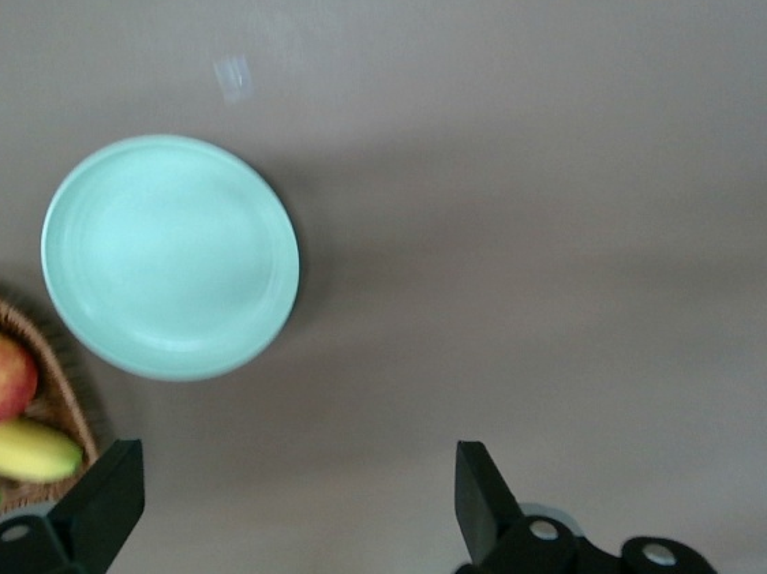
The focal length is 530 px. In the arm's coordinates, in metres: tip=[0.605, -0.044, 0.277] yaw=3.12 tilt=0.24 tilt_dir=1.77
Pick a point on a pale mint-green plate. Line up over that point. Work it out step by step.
Pale mint-green plate: at (171, 261)
Spot straight below the gripper: (302, 217)
Error right in the picture: about -0.109 m
Error up in the picture: about -0.032 m
Picture right, in the arm's axes = (cos(yaw), sin(yaw)) = (cos(3.12), sin(3.12)) = (-1.000, 0.022)
Picture up, in the arm's axes = (-sin(yaw), cos(yaw)) = (-0.022, -1.000)
Move = error right * picture right + error up * picture up = -0.109 * (-1.000, 0.022) + (-0.032) * (-0.022, -1.000) = (0.110, 0.030) m
Goal = tip + move = (0.605, -0.044) + (0.110, 0.030) = (0.715, -0.014) m
Distance to move = sqrt(0.110^2 + 0.030^2) = 0.114 m
Lined up before the move (within 0.02 m)? 0.114 >= 0.02, so no
